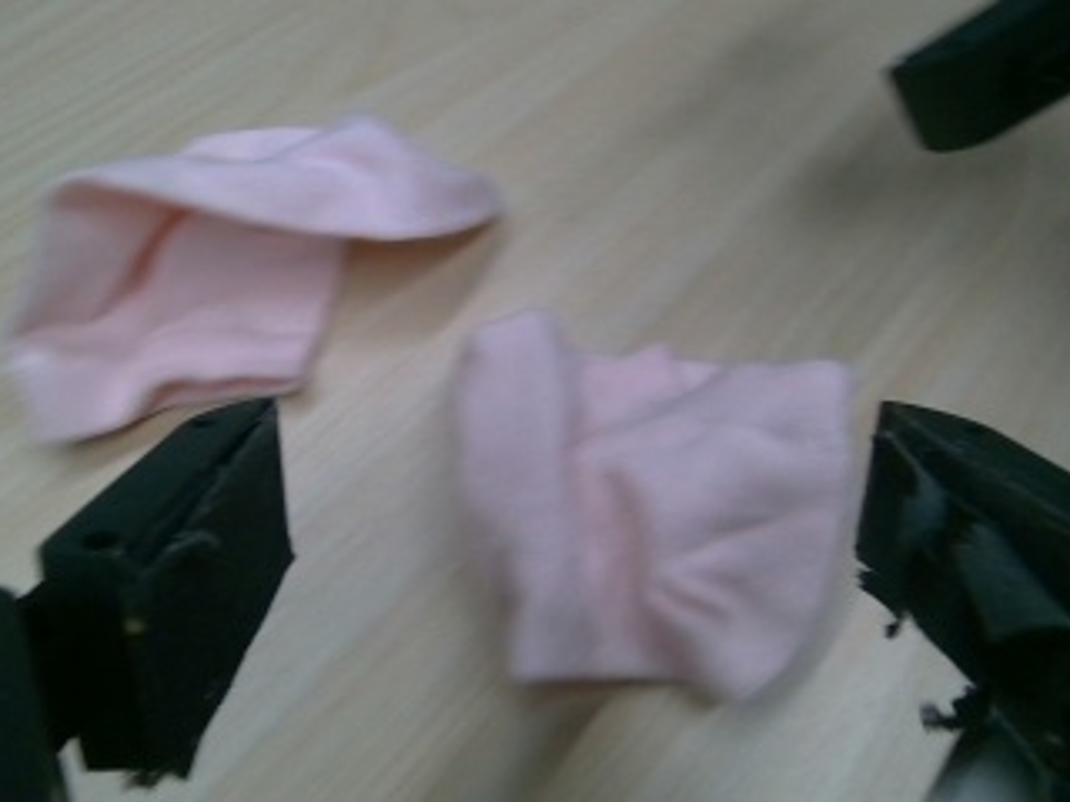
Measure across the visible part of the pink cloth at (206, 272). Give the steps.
True size ≈ 12.4 cm
Edges: (13, 316), (496, 208)
Apparent size = √((496 − 13)² + (316 − 208)²) = 495 px
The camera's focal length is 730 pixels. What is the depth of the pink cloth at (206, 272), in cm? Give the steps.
Depth = focal length × true size / apparent size = 730 × 12.4 / 495 = 18.3 cm
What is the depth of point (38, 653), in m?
0.06
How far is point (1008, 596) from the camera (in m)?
0.07
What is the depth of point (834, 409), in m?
0.14
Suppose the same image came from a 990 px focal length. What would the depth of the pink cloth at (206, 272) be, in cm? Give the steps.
Depth = focal length × true size / apparent size = 990 × 12.4 / 495 = 24.8 cm
